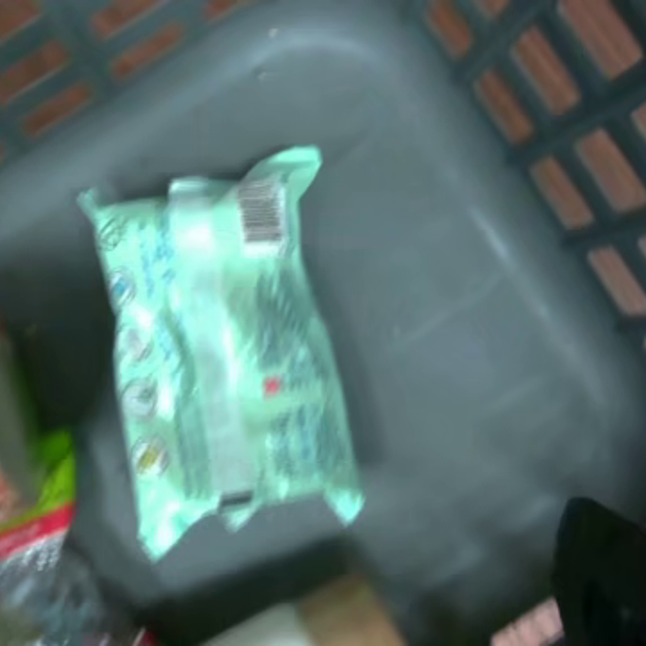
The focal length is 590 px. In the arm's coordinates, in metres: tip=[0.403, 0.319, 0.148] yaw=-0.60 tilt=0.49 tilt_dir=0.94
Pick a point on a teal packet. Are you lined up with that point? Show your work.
Teal packet: pixel (239, 442)
Going straight down, the gripper lands at: (231, 441)
Offset right in the image ≈ 0.003 m
Offset up in the image ≈ -0.001 m
Image right, in the arm's axes = (cos(yaw), sin(yaw)) = (cos(-0.60), sin(-0.60)) = (0.825, -0.565)
Image up, in the arm's axes = (-sin(yaw), cos(yaw)) = (0.565, 0.825)
Move = offset right × image right + offset up × image up = 0.003 × (0.825, -0.565) + (-0.001) × (0.565, 0.825) = (0.002, -0.003) m
Target = tip + move = (0.403, 0.319) + (0.002, -0.003) = (0.405, 0.316) m
Distance to move = √(0.002² + (-0.003)²) = 0.004 m
Lined up (within 0.02 m)? 0.004 < 0.02, so yes
